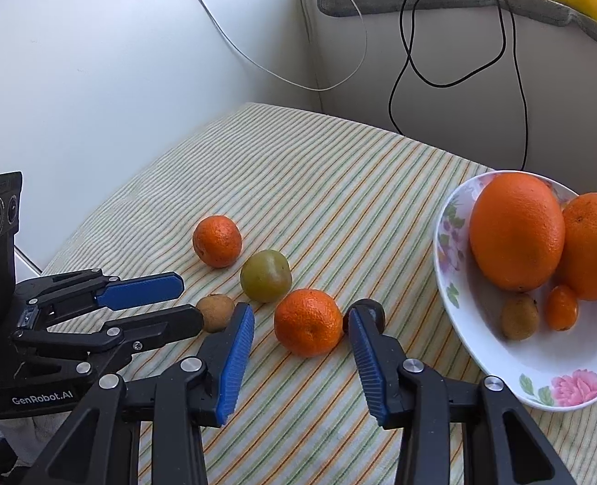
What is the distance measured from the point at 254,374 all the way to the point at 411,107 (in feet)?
1.558

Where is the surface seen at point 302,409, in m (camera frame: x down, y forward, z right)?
(0.090, 0.133, 0.002)

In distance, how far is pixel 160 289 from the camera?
0.549ft

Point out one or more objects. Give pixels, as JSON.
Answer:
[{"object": "flowered white bowl", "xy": [562, 377]}, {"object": "dark plum", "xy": [371, 309]}]

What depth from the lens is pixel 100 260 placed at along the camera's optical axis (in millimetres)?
245

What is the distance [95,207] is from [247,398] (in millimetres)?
346

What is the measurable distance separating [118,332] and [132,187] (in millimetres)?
288

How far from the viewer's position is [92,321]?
195mm

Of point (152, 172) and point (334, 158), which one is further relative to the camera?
point (152, 172)

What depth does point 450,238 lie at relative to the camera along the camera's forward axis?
155 mm

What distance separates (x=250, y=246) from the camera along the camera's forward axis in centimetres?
22.1

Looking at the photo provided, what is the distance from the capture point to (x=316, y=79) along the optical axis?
0.524 metres

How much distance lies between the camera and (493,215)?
0.128 metres

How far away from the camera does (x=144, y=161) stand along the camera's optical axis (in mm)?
356

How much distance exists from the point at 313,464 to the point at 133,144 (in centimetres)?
41.2

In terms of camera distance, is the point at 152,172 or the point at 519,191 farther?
the point at 152,172

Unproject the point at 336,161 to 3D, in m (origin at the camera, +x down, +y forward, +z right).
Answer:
(-0.078, 0.264, 0.037)
